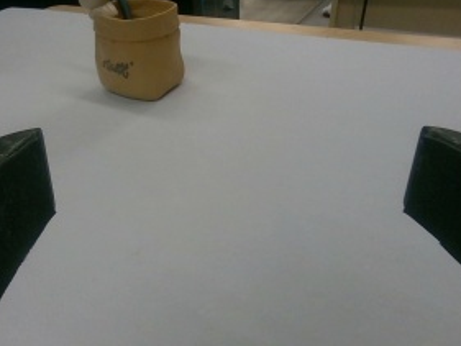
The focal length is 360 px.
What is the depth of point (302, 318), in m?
0.16
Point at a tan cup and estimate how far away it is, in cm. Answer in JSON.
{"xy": [138, 61], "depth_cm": 31.3}
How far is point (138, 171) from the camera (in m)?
0.25
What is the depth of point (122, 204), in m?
0.23
